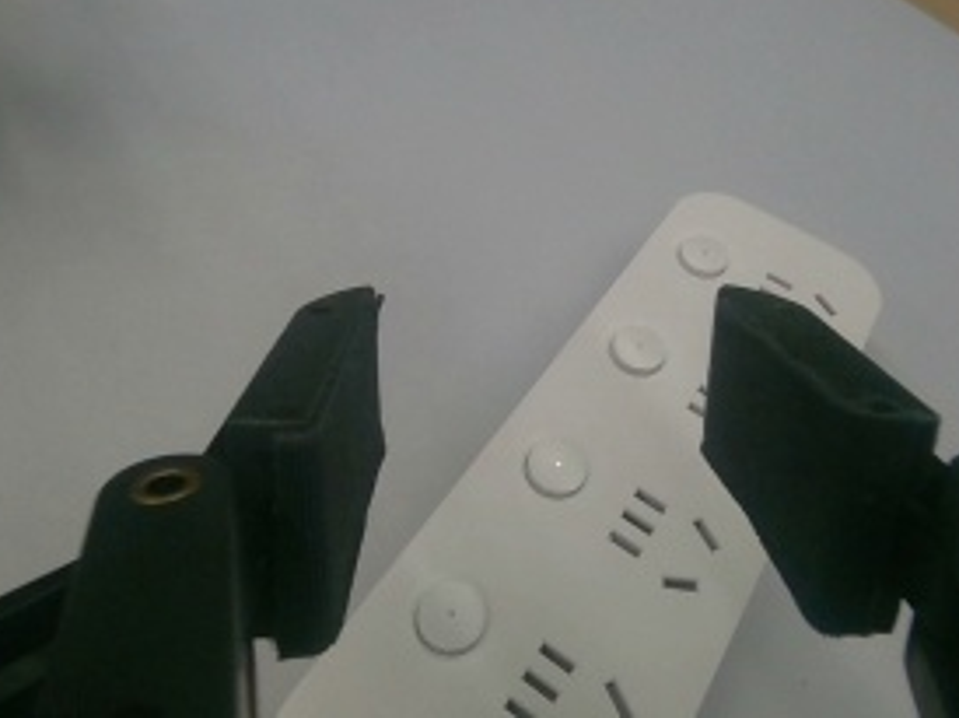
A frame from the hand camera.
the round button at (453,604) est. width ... 0.6 inches
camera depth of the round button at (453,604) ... 6.3 inches
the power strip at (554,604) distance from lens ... 6.4 inches
